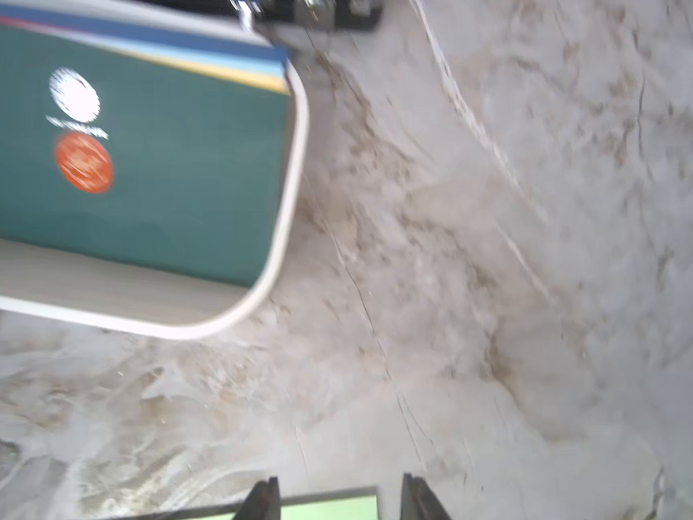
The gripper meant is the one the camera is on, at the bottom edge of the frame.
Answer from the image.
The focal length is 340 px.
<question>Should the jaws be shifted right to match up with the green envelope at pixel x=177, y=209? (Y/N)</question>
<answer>N</answer>
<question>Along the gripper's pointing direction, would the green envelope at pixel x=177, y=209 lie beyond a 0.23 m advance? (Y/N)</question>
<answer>N</answer>
